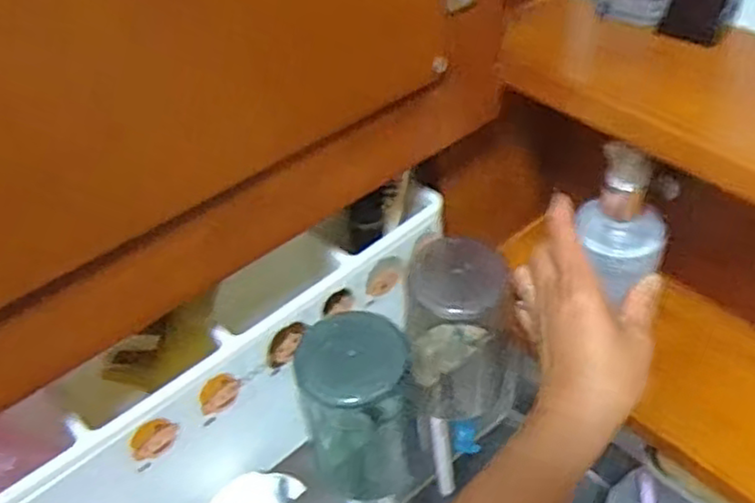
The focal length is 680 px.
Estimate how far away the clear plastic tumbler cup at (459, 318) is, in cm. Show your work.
Edge pixels: (455, 236), (464, 420)
Real size ≈ 11.9 cm
Size in the image = √((464 − 455)² + (420 − 236)²) = 184 px
Depth = focal length × real size ÷ size in the image = 680 × 11.9 ÷ 184 = 44.0 cm
